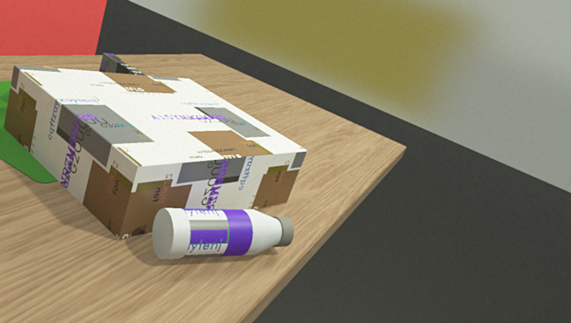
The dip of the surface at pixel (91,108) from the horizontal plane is 0 degrees.
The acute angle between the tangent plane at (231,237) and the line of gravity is 23 degrees.
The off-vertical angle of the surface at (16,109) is 0 degrees.
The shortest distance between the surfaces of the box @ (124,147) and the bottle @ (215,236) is 0.8 cm.
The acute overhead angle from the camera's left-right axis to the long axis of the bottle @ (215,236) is 33 degrees.
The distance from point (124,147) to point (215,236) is 10.9 cm.
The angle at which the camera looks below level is 19 degrees.
